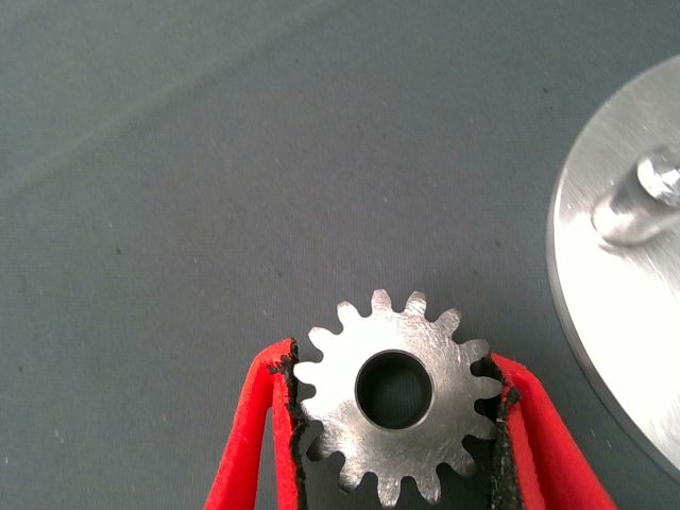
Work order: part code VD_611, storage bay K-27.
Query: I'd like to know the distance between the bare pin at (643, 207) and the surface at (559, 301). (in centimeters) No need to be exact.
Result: 3cm.
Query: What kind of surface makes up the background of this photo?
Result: It is a plain, dark grey surface with a few small specks on it.
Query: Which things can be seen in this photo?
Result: A toothed metal gear, red gripper fingers with black pads, and a round metal plate with an upright pin are in view.
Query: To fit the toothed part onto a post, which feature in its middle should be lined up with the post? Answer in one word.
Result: Hole
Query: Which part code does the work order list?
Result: Part code VD_611
